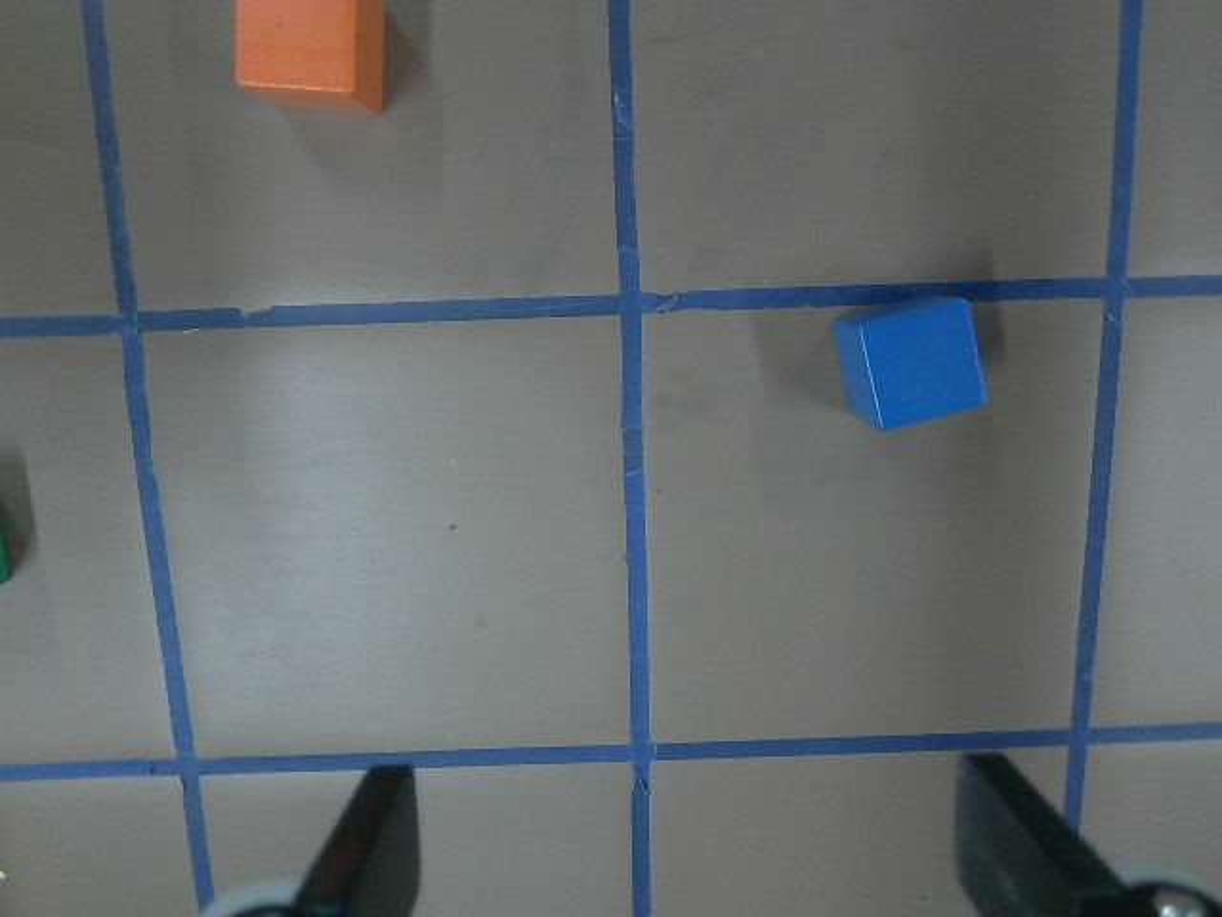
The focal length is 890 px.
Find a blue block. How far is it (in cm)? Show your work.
Location: (909, 358)
Edge pixels: (845, 378), (977, 347)
Size in pixels = √((977 − 845)² + (378 − 347)²) = 136 px
Actual size ≈ 6.0 cm
Distance from the camera = focal length × actual size ÷ size in pixels = 890 × 6.0 ÷ 136 = 39.3 cm
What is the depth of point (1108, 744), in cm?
48.1
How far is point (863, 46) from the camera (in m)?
0.412
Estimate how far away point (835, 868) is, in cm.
49.5
